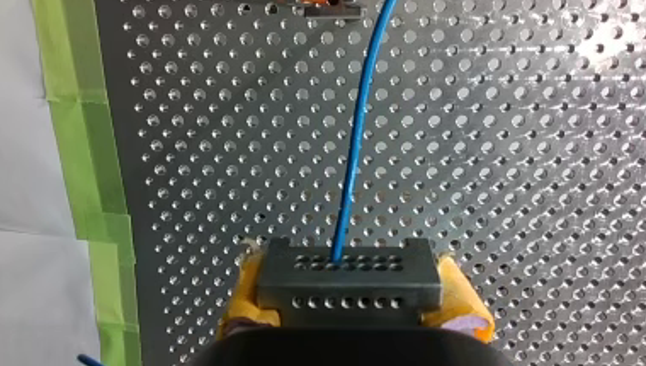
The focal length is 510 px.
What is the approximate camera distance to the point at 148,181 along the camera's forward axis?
0.428m

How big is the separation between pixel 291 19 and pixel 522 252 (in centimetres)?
25.3

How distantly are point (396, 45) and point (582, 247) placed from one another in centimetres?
21.4

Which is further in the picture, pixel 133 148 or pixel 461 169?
pixel 133 148

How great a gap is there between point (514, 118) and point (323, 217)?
16.4 centimetres

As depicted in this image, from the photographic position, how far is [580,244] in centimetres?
39.5

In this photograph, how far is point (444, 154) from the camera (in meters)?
0.389

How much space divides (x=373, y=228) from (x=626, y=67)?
21.6cm

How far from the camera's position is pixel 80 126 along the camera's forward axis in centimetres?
42.3

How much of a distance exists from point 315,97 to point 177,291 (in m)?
0.212

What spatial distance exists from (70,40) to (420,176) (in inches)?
11.32

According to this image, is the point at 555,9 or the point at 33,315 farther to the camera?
the point at 33,315

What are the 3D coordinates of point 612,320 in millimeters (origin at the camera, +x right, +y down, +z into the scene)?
(237, 113, 409)

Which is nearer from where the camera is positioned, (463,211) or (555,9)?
(555,9)

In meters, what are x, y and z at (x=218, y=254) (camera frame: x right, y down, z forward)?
(-0.089, 0.061, 0.439)

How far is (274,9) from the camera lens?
37.7cm

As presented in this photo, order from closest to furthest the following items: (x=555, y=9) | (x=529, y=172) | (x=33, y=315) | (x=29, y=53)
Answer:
1. (x=555, y=9)
2. (x=529, y=172)
3. (x=29, y=53)
4. (x=33, y=315)

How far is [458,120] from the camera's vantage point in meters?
0.383

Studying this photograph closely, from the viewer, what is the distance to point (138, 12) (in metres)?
0.391

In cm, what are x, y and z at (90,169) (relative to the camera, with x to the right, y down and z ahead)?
(-19.1, -1.1, 43.2)

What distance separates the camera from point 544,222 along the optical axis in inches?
15.51

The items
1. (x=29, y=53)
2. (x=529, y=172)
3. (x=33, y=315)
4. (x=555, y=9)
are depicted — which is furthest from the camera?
(x=33, y=315)

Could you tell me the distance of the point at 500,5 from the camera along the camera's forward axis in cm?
35.6
